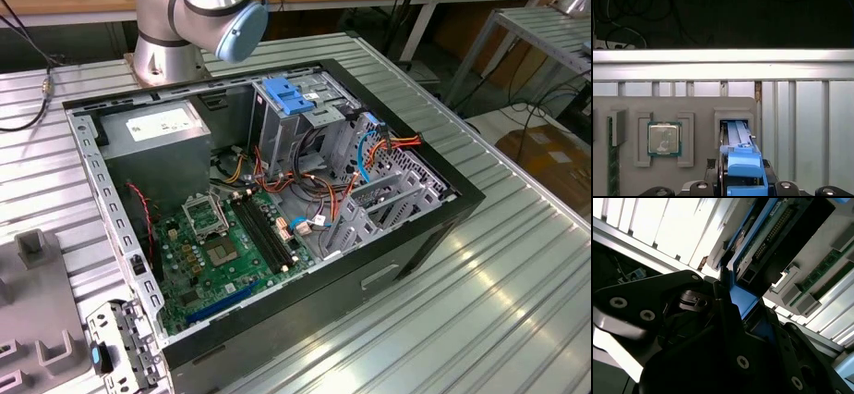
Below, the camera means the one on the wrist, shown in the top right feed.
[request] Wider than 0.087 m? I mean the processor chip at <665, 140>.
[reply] no
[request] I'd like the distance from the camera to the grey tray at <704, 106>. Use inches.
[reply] 10.5 in
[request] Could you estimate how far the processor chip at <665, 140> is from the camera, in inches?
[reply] 10.0 in
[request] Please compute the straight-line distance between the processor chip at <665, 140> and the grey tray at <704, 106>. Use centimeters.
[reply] 5.6 cm
